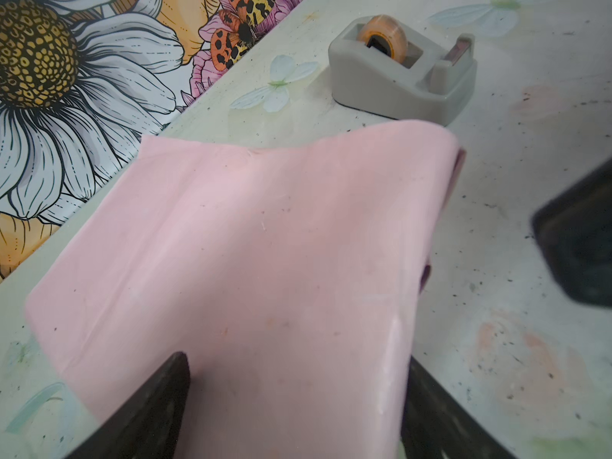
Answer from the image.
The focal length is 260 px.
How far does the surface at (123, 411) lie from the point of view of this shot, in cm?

~6.6 centimetres

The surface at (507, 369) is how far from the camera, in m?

~0.133 metres

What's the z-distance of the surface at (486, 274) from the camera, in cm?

~15.5 centimetres

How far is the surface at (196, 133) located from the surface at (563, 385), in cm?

~37.0 centimetres

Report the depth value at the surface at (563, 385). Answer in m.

~0.126 metres

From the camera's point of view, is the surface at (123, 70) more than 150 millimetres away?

yes

